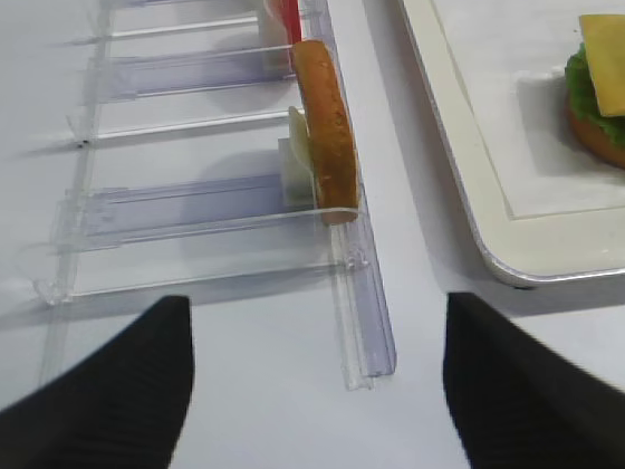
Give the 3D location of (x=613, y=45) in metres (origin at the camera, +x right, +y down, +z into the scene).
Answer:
(0.182, -0.115, 0.328)

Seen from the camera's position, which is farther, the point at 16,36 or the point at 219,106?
the point at 16,36

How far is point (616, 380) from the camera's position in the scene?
27.3 centimetres

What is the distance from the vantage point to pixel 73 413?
2.91 inches

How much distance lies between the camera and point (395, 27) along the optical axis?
1.380ft

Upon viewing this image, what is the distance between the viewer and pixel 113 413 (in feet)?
0.26

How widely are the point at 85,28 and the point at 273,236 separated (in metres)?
0.26

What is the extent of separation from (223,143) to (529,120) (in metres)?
0.20

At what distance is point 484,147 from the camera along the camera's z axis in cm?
35.2

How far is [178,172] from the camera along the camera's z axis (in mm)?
356

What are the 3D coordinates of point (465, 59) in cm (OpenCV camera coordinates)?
(11.2, -12.8, 39.4)

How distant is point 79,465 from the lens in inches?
2.68

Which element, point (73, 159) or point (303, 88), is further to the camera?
point (73, 159)

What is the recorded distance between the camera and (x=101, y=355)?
3.60 inches

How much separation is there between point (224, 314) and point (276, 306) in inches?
1.12

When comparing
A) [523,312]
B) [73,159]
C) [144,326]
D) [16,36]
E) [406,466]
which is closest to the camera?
[144,326]

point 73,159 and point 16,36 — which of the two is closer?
point 73,159

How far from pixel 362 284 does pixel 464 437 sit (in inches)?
7.78

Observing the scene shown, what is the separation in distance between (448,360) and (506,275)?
0.19m

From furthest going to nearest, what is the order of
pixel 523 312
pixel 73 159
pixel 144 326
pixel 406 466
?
pixel 73 159 > pixel 523 312 > pixel 406 466 > pixel 144 326

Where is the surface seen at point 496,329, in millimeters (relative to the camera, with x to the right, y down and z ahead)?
(33, 17, 99)

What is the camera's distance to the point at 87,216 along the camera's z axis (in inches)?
13.45

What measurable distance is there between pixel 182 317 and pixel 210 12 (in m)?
0.39
